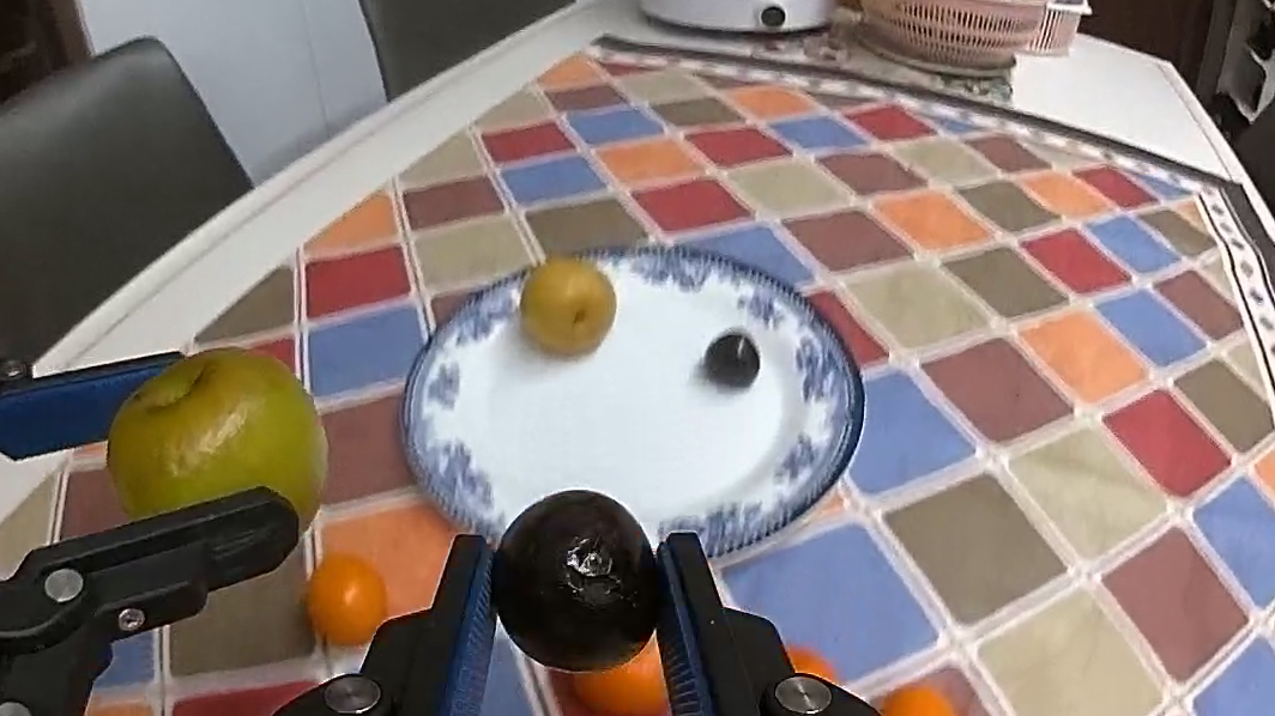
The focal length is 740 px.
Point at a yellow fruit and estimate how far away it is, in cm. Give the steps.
Pixel: (567, 307)
Edge pixels: (568, 256), (568, 359)
Size in pixels = 359 − 256 = 103 px
Physical size ≈ 5.1 cm
Depth = focal length × physical size / size in pixels = 740 × 5.1 / 103 = 36.6 cm
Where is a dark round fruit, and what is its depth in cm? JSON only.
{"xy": [582, 582], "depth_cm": 10.3}
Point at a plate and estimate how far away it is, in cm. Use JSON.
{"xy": [445, 444], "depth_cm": 32.8}
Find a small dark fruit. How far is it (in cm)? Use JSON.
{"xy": [732, 360], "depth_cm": 34.4}
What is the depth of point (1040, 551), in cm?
26.4
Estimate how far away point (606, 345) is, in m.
0.38
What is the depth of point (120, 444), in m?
0.13
